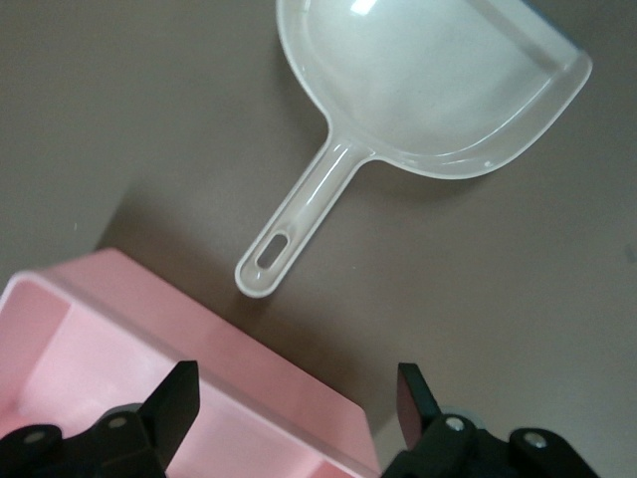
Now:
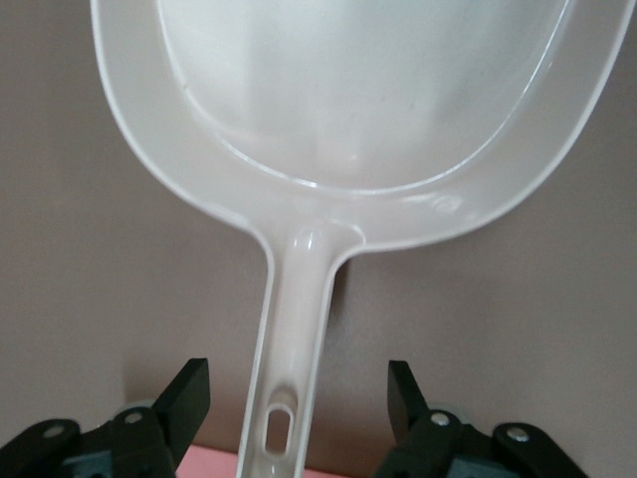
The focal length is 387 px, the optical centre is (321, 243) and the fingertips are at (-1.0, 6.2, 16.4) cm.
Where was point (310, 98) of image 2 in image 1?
[378, 66]
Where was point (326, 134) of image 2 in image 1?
[376, 93]
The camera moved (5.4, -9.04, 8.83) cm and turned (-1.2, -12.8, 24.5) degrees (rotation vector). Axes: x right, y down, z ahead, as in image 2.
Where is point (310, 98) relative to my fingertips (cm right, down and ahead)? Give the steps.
In image 1: (378, 66)
Lens distortion: small
Corrected for the turn = (378, 66) rotated by (1.2, 12.8, -24.5) degrees = (382, 23)
Disparity in y = 23 - 98 = -75 px
Pixels from centre = 23 - 243 = -220 px
Depth = (focal length * move down - pixels from centre * move ahead) / disparity = (387 * (-9.04) - (-220) * 8.83) / (-75) = (-3498.48 - (-1942.6)) / (-75) = -1555.88 / (-75) = 20.7 cm
Right of the camera = (x - centre x) * depth / focal length = (310 - 321) * 20.7 / 387 = -0.6 cm
Down from the camera = (y - centre y) * depth / focal length = (98 - 243) * 20.7 / 387 = -7.8 cm
Offset = (right, down, depth) - fingertips = (-0.6, -7.8, 20.7) - (-1.0, 6.2, 16.4) = (0.4, -14.0, 4.3) cm
Between the fingers? no
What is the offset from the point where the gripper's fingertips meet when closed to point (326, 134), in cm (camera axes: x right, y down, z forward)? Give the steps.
In image 1: (376, 93)
Lens distortion: small
Corrected for the turn = (376, 93) rotated by (1.2, 12.8, -24.5) degrees = (392, 49)
Disparity in y = 49 - 134 = -85 px
Pixels from centre = 49 - 243 = -194 px
Depth = (focal length * move down - pixels from centre * move ahead) / disparity = (387 * (-9.04) - (-194) * 8.83) / (-85) = (-3498.48 - (-1713.02)) / (-85) = -1785.46 / (-85) = 21.0 cm
Right of the camera = (x - centre x) * depth / focal length = (326 - 321) * 21.0 / 387 = 0.3 cm
Down from the camera = (y - centre y) * depth / focal length = (134 - 243) * 21.0 / 387 = -5.9 cm
Offset = (right, down, depth) - fingertips = (0.3, -5.9, 21.0) - (-1.0, 6.2, 16.4) = (1.3, -12.1, 4.6) cm
Between the fingers? no
